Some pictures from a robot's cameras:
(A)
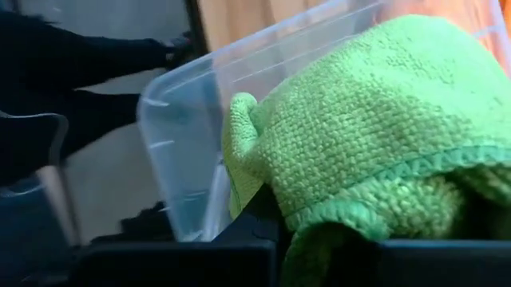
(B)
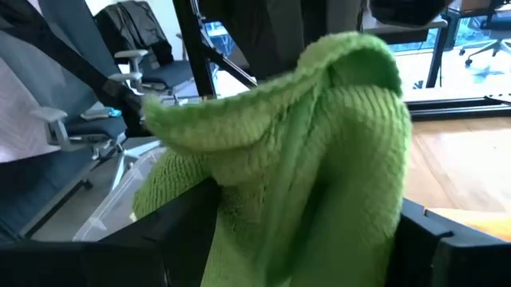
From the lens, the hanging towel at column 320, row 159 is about 0.076 meters away.
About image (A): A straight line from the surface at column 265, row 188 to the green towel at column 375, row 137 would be 0.040 meters long.
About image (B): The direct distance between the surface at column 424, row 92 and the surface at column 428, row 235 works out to 0.803 meters.
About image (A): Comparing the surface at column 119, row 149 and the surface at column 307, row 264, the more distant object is the surface at column 119, row 149.
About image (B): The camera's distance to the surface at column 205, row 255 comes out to 0.089 meters.
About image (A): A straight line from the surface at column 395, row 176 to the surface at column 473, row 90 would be 0.041 meters long.
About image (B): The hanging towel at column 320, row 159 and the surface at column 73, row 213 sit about 1.999 meters from each other.
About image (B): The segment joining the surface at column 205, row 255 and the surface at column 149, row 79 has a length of 2.723 meters.
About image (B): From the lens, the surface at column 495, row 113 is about 0.598 meters away.
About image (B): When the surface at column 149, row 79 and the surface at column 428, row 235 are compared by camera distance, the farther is the surface at column 149, row 79.
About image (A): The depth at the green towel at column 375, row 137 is 0.075 meters.
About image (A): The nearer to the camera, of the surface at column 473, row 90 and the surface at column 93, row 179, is the surface at column 473, row 90.
